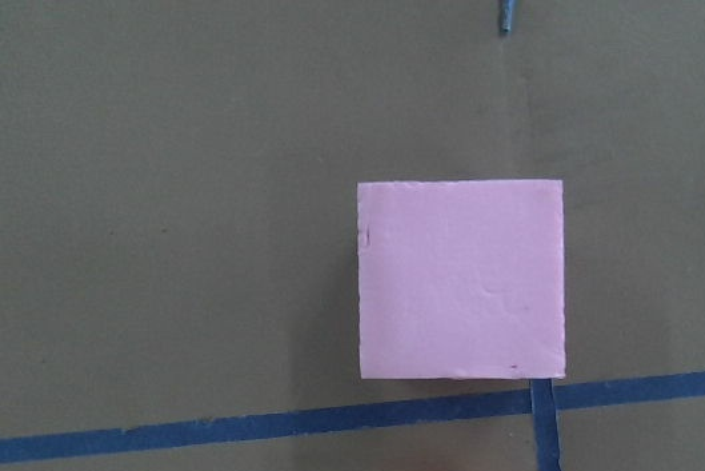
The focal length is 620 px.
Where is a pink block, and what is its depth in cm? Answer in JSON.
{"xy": [460, 259], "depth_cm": 19.0}
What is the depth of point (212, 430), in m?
0.247
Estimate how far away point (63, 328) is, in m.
0.247
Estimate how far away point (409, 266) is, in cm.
18.9
